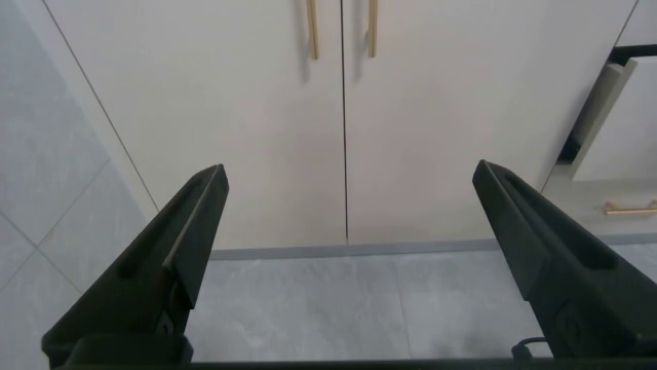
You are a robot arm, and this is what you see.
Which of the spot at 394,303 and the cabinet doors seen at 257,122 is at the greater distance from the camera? the spot at 394,303
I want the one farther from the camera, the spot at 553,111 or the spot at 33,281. the spot at 553,111
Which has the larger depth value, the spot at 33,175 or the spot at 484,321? the spot at 484,321
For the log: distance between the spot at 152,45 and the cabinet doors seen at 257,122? 193 mm
